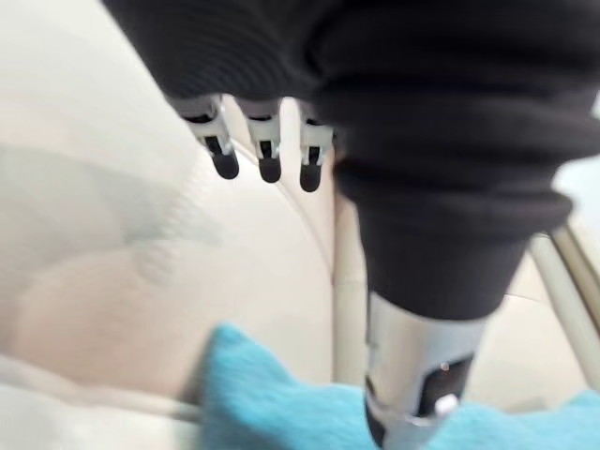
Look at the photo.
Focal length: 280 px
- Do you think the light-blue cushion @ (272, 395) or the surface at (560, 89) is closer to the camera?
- the surface at (560, 89)
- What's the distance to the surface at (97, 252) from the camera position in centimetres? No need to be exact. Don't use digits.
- nine centimetres
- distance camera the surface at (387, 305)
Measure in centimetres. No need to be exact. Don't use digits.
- six centimetres
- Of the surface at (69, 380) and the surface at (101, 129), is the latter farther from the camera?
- yes
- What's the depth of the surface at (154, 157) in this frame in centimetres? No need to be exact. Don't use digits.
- twelve centimetres
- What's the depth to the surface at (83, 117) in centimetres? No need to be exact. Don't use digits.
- ten centimetres
